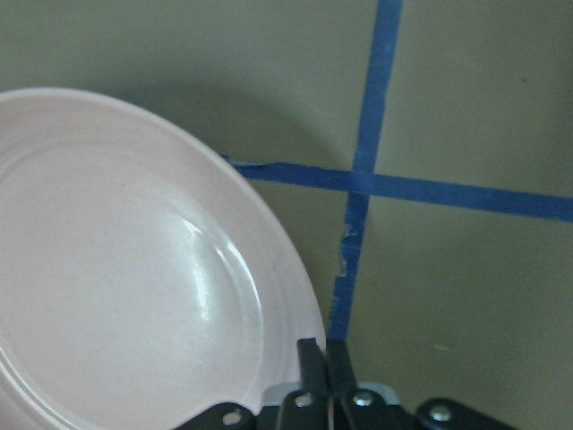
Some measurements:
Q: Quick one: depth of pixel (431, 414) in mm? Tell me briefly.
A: 105 millimetres or so.
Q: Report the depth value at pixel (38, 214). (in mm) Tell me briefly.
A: 193 millimetres, roughly.
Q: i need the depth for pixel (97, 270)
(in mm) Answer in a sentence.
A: It's 197 millimetres away.
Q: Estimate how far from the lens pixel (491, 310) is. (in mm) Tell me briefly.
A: Close to 199 millimetres.
